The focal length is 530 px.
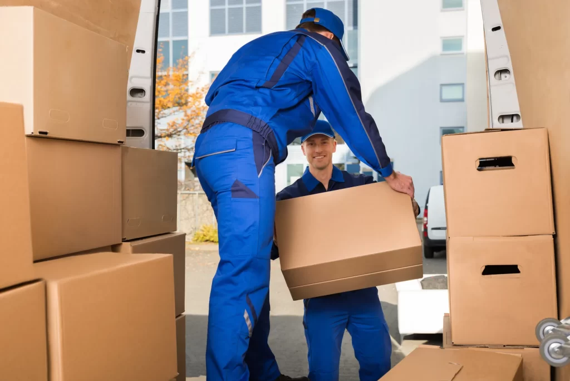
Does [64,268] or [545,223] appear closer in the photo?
[64,268]

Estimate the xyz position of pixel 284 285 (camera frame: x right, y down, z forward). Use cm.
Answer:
(-1, 99, 552)

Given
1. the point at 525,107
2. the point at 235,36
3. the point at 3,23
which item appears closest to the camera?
the point at 3,23

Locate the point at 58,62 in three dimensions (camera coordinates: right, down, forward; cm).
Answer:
(-60, -34, 141)

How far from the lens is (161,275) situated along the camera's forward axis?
1247 mm

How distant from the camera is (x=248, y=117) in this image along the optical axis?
1.60 m

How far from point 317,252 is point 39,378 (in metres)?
0.95

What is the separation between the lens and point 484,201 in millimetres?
1550

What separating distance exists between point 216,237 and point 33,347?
7.53 meters

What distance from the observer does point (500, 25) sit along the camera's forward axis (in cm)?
208

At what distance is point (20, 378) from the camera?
2.85ft

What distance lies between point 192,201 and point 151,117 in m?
6.26

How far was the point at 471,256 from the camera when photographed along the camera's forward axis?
60.4 inches

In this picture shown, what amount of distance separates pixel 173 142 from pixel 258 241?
8.42 metres

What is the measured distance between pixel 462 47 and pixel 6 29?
10449 mm

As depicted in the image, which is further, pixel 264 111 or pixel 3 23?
pixel 264 111

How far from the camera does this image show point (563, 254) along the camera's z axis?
4.86 feet

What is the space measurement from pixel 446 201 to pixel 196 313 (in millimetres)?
3134

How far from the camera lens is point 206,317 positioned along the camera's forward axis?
4203 mm

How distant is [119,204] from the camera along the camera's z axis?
5.67 feet

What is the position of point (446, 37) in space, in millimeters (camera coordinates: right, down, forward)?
(3253, -3096, 10641)

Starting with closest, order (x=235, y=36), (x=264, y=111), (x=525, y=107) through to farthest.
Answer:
1. (x=264, y=111)
2. (x=525, y=107)
3. (x=235, y=36)

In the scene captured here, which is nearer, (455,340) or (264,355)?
(455,340)
